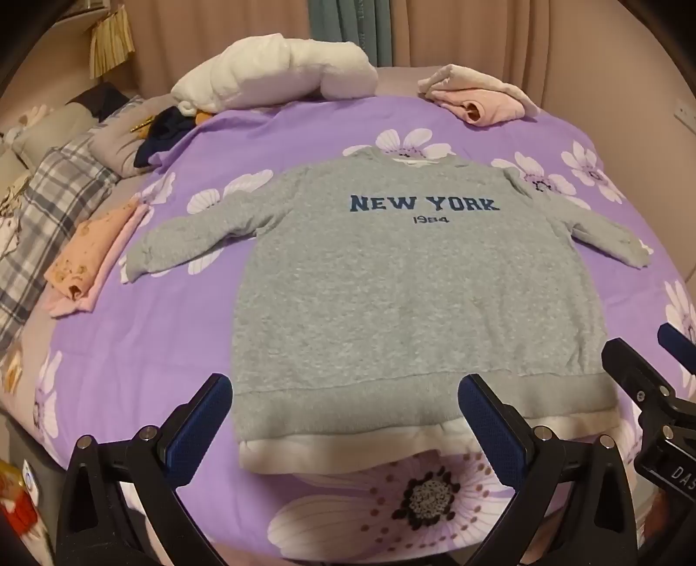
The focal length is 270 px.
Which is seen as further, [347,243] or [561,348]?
[347,243]

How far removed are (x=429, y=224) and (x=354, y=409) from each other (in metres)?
0.244

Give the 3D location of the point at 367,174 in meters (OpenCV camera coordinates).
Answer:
(0.034, -0.203, 0.407)

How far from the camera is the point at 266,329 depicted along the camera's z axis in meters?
0.239

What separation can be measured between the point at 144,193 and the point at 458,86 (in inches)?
32.26

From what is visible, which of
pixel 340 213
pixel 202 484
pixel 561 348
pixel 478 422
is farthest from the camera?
pixel 340 213

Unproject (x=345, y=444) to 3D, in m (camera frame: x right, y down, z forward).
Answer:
(-0.002, 0.103, 0.170)

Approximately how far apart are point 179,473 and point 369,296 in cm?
22.3

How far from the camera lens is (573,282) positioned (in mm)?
247

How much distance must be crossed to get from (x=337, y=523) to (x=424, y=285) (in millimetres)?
230

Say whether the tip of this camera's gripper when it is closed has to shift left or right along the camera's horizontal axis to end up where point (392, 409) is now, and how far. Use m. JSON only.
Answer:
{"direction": "right", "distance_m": 0.033}

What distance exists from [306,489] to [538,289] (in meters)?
0.307

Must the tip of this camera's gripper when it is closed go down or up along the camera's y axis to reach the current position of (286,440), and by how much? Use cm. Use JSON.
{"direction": "down", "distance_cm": 6.8}

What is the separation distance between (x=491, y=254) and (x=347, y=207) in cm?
19.9

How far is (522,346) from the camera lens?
0.211m

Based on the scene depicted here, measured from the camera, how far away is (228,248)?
1.088ft

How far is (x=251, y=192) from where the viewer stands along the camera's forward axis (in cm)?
41.3

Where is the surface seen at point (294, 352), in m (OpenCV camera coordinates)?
(-0.046, 0.047, 0.228)

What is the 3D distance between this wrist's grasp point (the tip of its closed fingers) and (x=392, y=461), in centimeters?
8.9

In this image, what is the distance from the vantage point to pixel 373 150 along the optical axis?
44.0 centimetres

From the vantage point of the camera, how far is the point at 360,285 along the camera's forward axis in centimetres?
27.0

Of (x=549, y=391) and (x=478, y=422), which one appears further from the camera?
(x=549, y=391)

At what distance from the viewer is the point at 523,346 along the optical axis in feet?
0.693

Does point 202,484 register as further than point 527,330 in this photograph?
No

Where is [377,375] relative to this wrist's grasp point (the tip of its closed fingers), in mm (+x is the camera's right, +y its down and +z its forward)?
(24, 26, 74)

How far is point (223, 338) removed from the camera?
249 mm

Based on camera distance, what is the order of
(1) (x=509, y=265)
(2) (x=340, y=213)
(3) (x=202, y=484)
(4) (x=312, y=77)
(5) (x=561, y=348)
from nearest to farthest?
(3) (x=202, y=484), (5) (x=561, y=348), (1) (x=509, y=265), (2) (x=340, y=213), (4) (x=312, y=77)
